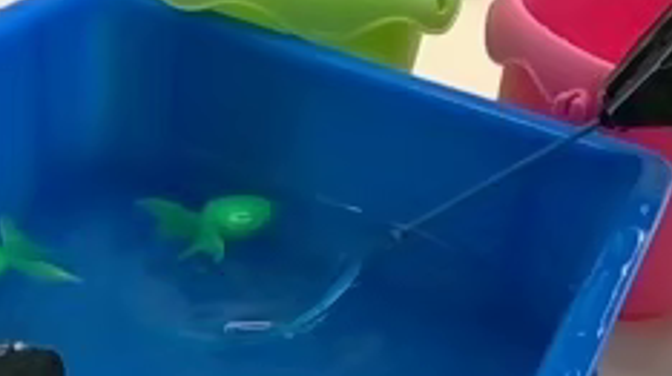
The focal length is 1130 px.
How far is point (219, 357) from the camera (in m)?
0.312
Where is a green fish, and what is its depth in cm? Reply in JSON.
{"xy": [231, 219], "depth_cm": 35.1}
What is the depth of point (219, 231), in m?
0.351
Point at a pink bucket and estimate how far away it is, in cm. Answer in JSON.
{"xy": [552, 64], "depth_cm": 33.0}
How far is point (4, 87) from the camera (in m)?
0.320
